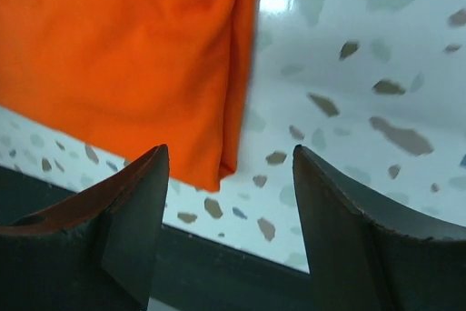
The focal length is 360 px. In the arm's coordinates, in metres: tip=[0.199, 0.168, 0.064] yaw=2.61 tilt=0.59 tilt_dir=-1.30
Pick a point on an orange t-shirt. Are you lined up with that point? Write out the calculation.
Orange t-shirt: pixel (107, 3)
Spot straight below the gripper: (272, 102)
Gap right in the image ≈ -0.087 m
Gap up in the image ≈ 0.047 m
Image right, in the arm's axes = (cos(yaw), sin(yaw)) = (cos(2.61), sin(2.61)) = (-0.862, 0.507)
Image up, in the arm's axes = (-sin(yaw), cos(yaw)) = (-0.507, -0.862)
Move = gap right * image right + gap up * image up = -0.087 * (-0.862, 0.507) + 0.047 * (-0.507, -0.862) = (0.051, -0.085) m
New position = tip + move = (0.199, 0.168) + (0.051, -0.085) = (0.250, 0.083) m
Distance to move = sqrt(0.051^2 + (-0.085)^2) = 0.099 m
Lined up (within 0.02 m)? 0.099 >= 0.02, so no
